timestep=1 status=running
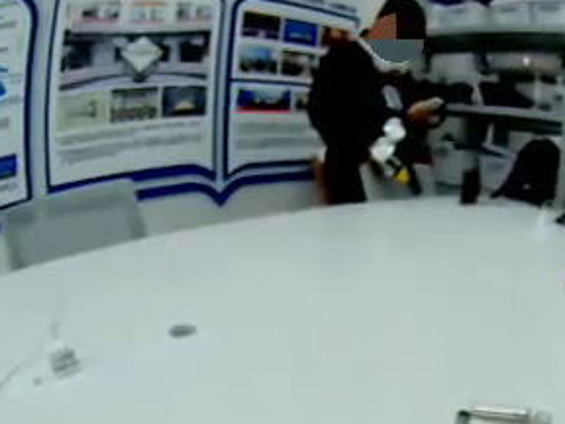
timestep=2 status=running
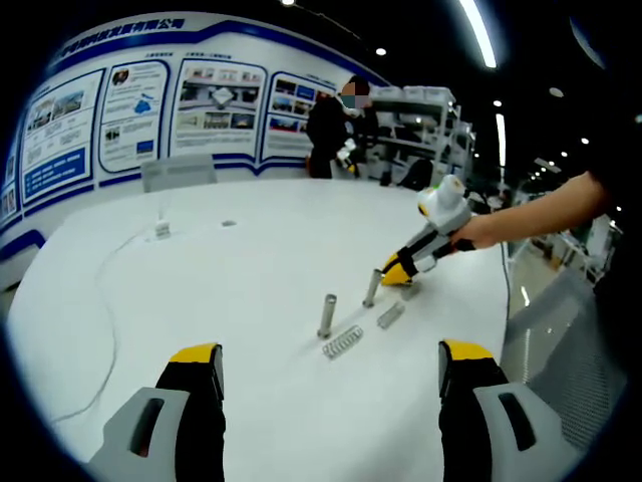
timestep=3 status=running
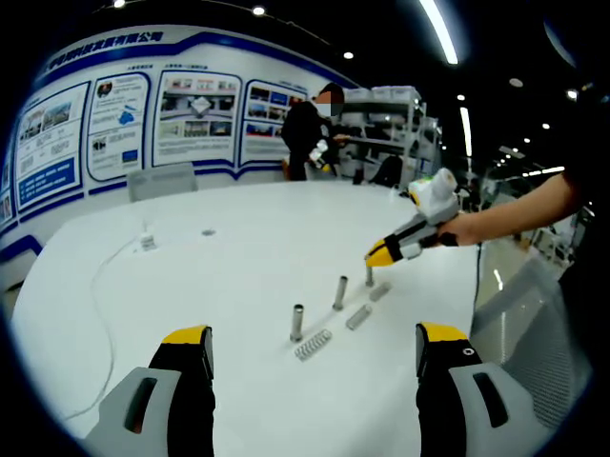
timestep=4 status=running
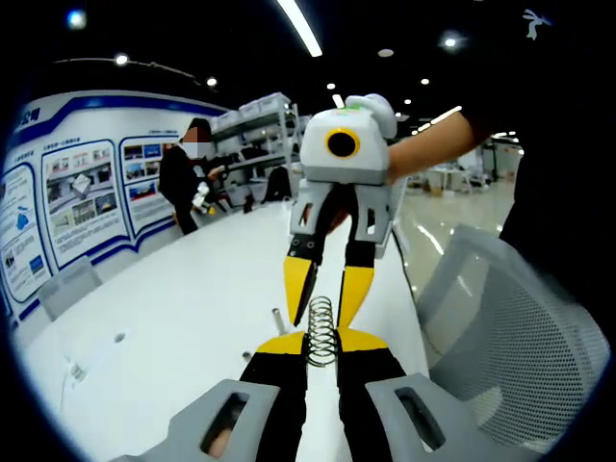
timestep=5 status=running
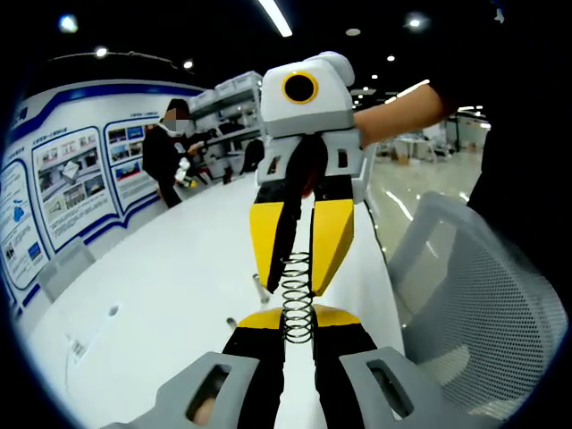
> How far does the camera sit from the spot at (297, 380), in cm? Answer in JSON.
{"estimate_cm": 17}
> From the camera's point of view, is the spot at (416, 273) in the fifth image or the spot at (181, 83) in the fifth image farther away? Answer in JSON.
{"estimate": "spot at (181, 83) in the fifth image"}
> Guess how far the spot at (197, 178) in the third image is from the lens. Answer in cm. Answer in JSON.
{"estimate_cm": 189}
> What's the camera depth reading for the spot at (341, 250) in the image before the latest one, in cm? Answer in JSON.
{"estimate_cm": 61}
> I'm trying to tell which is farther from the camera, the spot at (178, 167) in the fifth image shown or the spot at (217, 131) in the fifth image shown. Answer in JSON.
{"estimate": "spot at (217, 131) in the fifth image shown"}
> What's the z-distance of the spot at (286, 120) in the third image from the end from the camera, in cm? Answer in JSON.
{"estimate_cm": 148}
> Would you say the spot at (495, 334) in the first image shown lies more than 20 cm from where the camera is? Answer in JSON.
{"estimate": true}
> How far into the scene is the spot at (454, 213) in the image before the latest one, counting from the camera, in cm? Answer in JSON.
{"estimate_cm": 305}
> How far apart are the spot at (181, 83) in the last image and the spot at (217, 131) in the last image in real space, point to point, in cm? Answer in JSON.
{"estimate_cm": 153}
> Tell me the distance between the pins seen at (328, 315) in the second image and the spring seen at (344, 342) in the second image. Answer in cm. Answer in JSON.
{"estimate_cm": 4}
